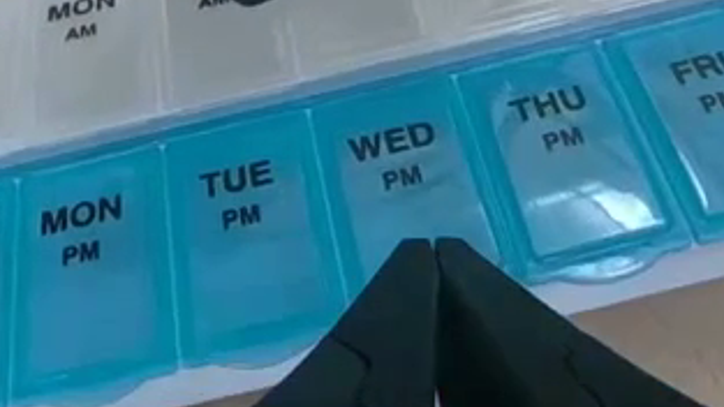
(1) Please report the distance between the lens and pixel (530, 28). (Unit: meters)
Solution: approximately 0.129 meters
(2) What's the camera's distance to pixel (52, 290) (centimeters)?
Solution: approximately 12.1 centimeters
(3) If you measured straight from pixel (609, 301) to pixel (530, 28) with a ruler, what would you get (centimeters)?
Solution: approximately 4.8 centimeters
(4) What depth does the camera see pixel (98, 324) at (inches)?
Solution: approximately 4.6 inches
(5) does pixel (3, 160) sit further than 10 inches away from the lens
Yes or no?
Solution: no
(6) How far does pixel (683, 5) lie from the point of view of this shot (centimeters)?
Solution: approximately 12.7 centimeters
